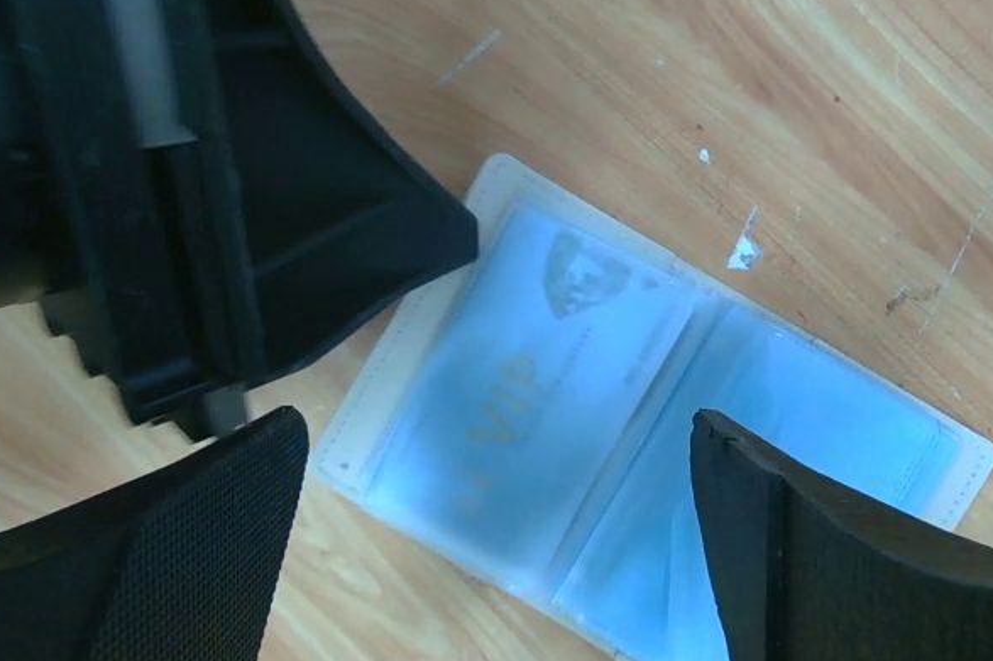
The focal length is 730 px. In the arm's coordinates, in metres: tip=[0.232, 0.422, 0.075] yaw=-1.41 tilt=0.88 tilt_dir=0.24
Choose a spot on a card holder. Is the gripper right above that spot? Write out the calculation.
Card holder: at (953, 447)
Where the gripper would land: (524, 405)
Gap right in the image ≈ 0.116 m
Gap up in the image ≈ -0.011 m
Image right, in the arm's axes = (cos(yaw), sin(yaw)) = (cos(-1.41), sin(-1.41)) = (0.160, -0.987)
Image up, in the arm's axes = (-sin(yaw), cos(yaw)) = (0.987, 0.160)
Move = gap right × image right + gap up × image up = 0.116 × (0.160, -0.987) + (-0.011) × (0.987, 0.160) = (0.008, -0.116) m
Target = tip + move = (0.232, 0.422) + (0.008, -0.116) = (0.240, 0.306) m
Distance to move = √(0.008² + (-0.116)²) = 0.116 m
Lined up (within 0.02 m)? 0.116 ≥ 0.02, so no
